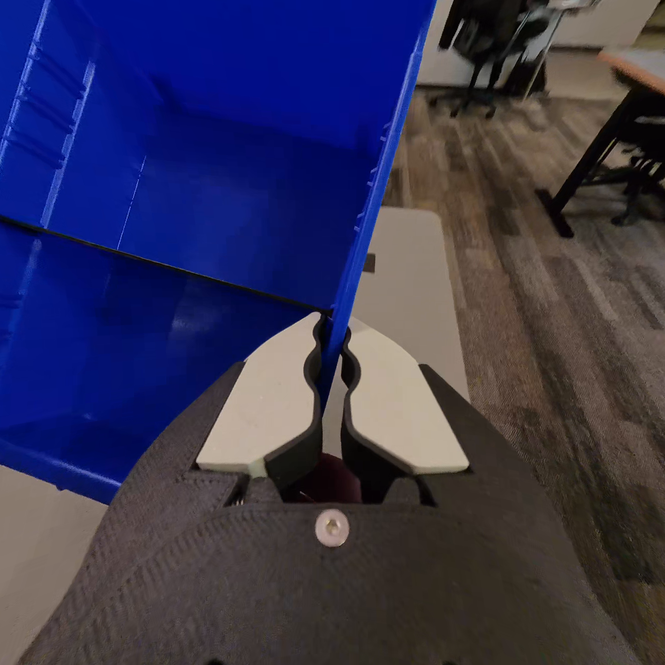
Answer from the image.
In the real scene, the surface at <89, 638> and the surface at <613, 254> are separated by 2.433 metres, point to point.
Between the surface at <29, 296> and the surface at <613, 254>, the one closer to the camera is the surface at <29, 296>.
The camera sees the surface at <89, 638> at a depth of 0.039 metres.
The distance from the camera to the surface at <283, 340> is 0.106 metres.
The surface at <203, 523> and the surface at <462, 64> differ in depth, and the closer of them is the surface at <203, 523>.
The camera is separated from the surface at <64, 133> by 0.174 metres.
